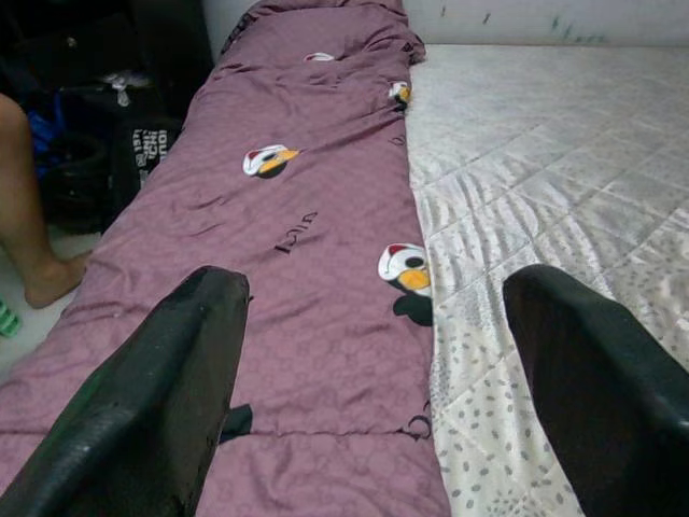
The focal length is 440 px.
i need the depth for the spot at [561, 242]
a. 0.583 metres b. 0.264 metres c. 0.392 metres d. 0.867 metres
a
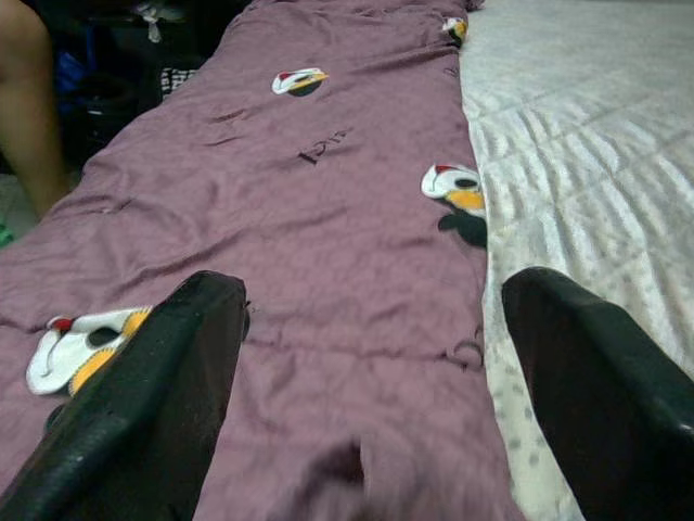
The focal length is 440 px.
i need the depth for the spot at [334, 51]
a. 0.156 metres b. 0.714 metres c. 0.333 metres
b
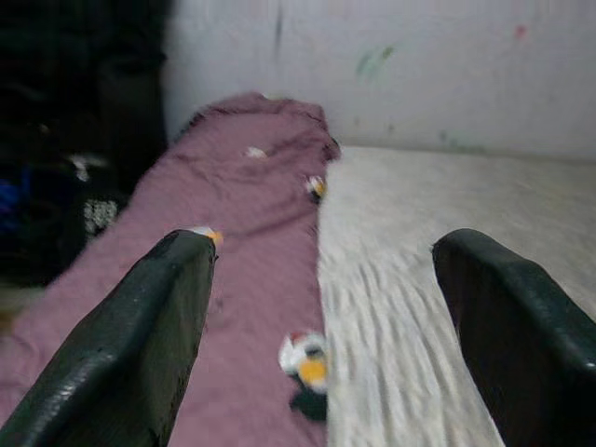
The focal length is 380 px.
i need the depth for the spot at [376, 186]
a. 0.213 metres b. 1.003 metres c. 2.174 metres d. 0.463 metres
b
